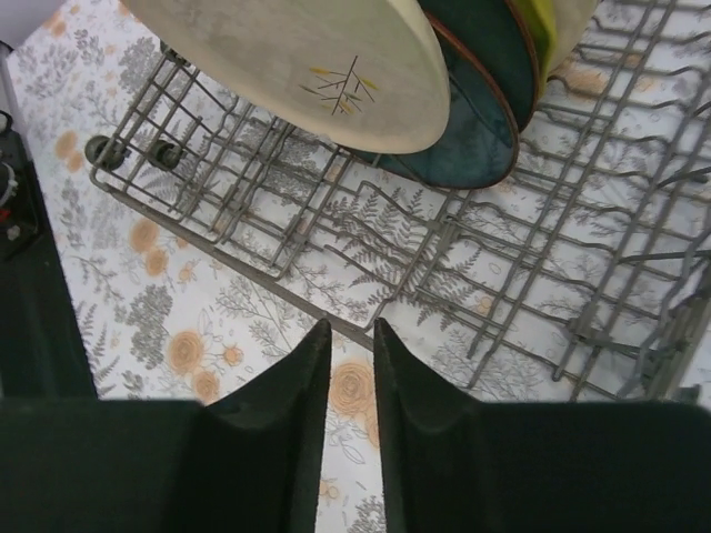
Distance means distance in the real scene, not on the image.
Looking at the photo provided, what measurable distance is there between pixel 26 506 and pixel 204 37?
0.30m

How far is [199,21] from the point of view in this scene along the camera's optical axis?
0.26 m

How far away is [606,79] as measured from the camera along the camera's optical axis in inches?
13.23

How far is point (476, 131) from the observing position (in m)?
0.26

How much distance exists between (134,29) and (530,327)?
0.61 metres

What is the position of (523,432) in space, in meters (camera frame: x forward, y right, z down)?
(0.033, 0.013, 0.012)

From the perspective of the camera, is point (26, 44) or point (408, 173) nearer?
point (408, 173)

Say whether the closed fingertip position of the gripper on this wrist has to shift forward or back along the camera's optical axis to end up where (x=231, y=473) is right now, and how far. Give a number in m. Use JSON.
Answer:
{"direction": "back", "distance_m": 0.099}

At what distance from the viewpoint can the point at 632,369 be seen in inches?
11.09

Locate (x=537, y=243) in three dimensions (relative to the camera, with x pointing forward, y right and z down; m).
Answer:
(0.323, 0.135, -0.021)

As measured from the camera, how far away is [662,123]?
0.31 metres

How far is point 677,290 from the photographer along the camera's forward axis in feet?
0.91

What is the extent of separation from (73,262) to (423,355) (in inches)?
16.41

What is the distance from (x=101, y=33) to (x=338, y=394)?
0.60m

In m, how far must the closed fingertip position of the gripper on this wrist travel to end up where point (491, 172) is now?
0.19

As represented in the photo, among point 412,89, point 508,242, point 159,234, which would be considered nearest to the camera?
point 412,89

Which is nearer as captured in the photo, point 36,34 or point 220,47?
point 220,47

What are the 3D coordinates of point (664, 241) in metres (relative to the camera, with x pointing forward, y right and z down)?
(0.293, 0.210, -0.020)

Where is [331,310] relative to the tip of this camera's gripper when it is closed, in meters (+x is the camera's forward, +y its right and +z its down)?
(0.219, -0.019, 0.014)

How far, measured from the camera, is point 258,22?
234 millimetres

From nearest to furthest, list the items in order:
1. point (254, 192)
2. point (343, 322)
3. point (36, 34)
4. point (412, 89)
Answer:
point (412, 89)
point (343, 322)
point (254, 192)
point (36, 34)

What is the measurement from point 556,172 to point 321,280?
0.677 ft

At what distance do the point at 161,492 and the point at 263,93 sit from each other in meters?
0.31

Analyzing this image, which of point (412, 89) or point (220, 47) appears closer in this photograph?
point (412, 89)

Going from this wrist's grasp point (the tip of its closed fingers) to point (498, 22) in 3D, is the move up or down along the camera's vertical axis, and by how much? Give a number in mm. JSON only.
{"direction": "up", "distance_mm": 141}

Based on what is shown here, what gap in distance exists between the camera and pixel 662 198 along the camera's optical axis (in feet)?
0.99

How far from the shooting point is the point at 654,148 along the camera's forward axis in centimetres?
31.1
